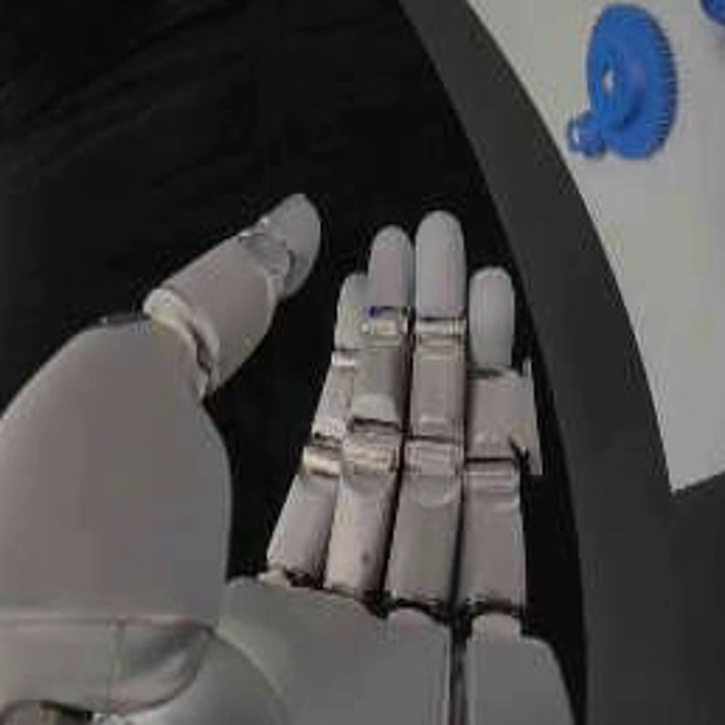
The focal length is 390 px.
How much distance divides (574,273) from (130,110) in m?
1.060

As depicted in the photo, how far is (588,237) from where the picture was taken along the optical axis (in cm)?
23.5

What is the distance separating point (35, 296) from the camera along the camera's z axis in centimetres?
69.3

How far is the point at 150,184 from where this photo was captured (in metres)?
0.740

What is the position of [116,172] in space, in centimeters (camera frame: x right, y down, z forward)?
(-57.9, -38.4, 76.4)

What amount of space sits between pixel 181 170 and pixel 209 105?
165 mm

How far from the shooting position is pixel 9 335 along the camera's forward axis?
67.1 cm

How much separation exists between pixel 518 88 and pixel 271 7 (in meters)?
0.914

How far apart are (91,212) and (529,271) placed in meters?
0.913

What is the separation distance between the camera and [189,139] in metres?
0.764

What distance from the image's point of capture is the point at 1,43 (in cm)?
73.2

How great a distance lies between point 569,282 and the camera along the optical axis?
0.270m

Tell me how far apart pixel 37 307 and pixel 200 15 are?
82.1cm

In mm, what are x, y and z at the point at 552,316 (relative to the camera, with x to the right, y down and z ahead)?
(155, -29, 303)

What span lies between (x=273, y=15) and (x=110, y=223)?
0.619m

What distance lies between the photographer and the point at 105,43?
91.0cm

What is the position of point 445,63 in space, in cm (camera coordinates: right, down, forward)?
(11.0, -27.0, 40.1)

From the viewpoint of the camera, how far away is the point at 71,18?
0.812 metres
